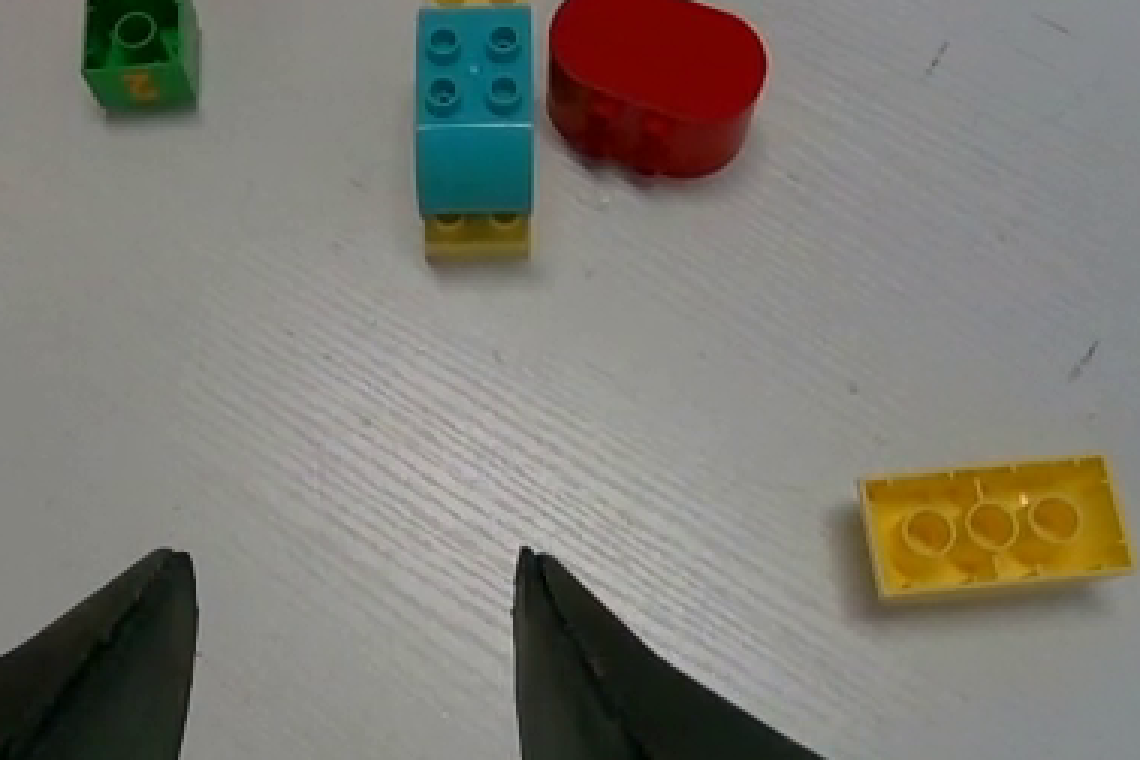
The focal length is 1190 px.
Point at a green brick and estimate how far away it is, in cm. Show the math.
Location: (143, 43)
Edge pixels: (85, 48), (197, 48)
Span in pixels = 197 − 85 = 112 px
True span ≈ 3.6 cm
Distance = focal length × true span / span in pixels = 1190 × 3.6 / 112 = 38.2 cm
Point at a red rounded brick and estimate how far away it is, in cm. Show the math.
Location: (658, 76)
Edge pixels: (550, 49), (751, 116)
Span in pixels = √((751 − 550)² + (116 − 49)²) = 212 px
True span ≈ 6.0 cm
Distance = focal length × true span / span in pixels = 1190 × 6.0 / 212 = 33.7 cm
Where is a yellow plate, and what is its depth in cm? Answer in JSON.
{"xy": [990, 529], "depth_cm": 30.8}
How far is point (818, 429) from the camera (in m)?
0.333
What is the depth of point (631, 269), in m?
0.352
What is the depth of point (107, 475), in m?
0.347
